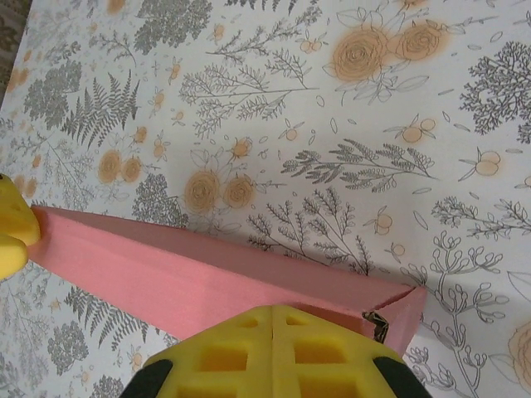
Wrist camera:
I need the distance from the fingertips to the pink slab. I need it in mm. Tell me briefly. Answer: roughly 39 millimetres
